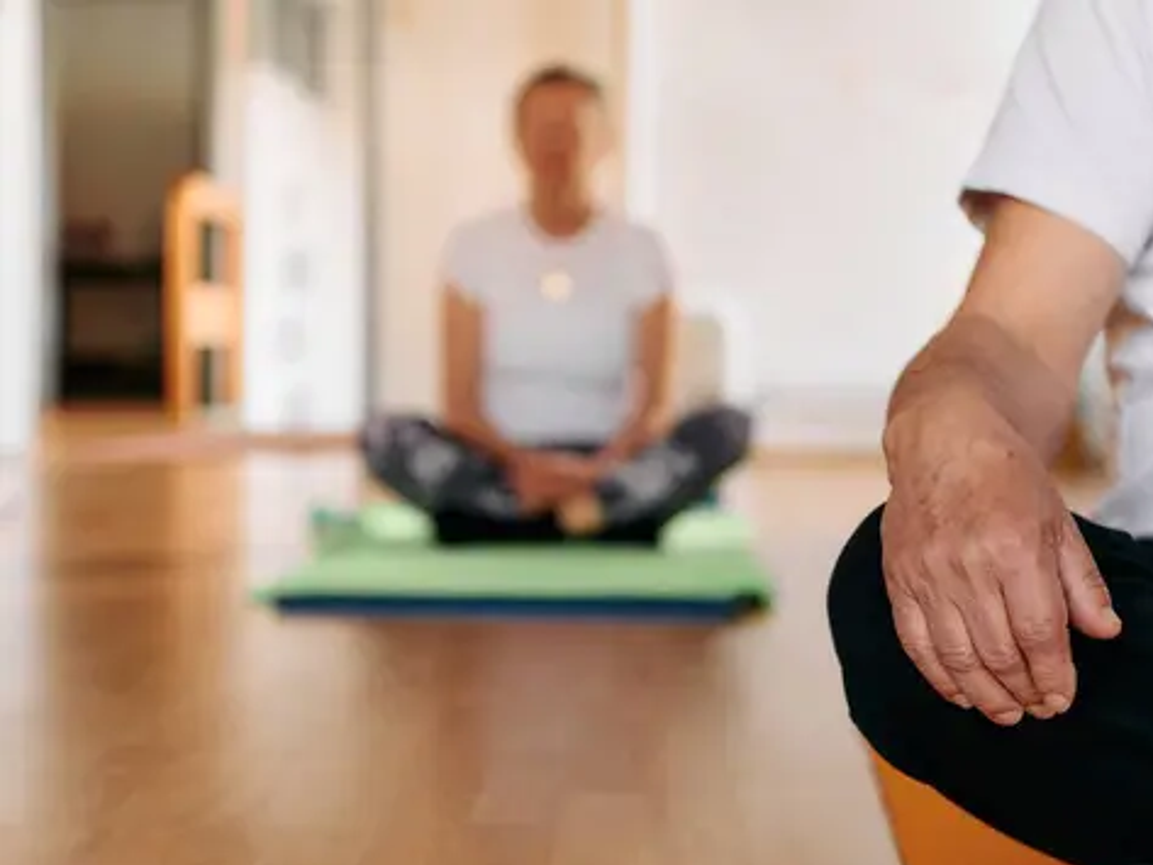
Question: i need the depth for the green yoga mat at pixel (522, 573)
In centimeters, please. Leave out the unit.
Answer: 461.5

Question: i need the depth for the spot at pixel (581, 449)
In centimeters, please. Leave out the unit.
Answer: 512.6

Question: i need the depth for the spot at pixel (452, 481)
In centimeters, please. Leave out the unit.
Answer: 501.2

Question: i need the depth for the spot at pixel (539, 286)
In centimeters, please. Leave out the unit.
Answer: 511.1

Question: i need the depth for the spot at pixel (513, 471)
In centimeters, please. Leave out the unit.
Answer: 498.6

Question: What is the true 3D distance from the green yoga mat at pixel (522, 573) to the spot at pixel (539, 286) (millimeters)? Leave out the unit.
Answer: 676

